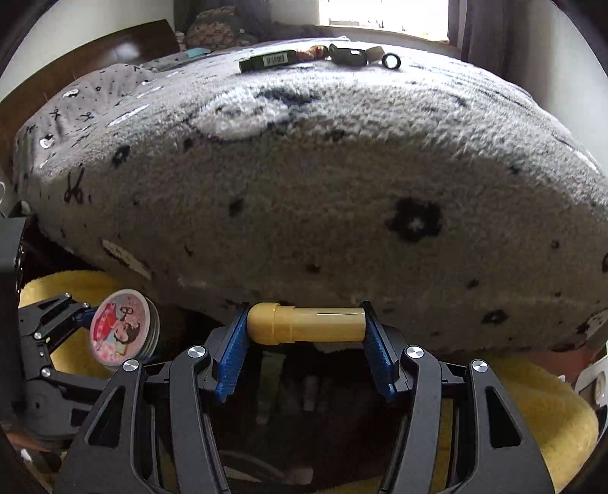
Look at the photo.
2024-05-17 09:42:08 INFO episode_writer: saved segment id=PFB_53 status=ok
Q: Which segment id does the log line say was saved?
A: PFB_53
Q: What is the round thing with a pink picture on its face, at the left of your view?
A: It looks like a small round tin or container with a pink cartoon picture on its lid.
Q: The spot at (268, 61) — depth in m? Roughly is fine. Reply in plain English.
A: In this image, the depth of the spot at (268, 61) is roughly 0.24 m.
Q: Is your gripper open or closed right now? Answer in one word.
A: Open
Q: How much distance separates the camera from the spot at (391, 61) in m? Roughly is fine. Reply in plain English.
A: The spot at (391, 61) appears at a camera distance of 0.23 m.
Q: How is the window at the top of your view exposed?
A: The window is overexposed and looks bright white.
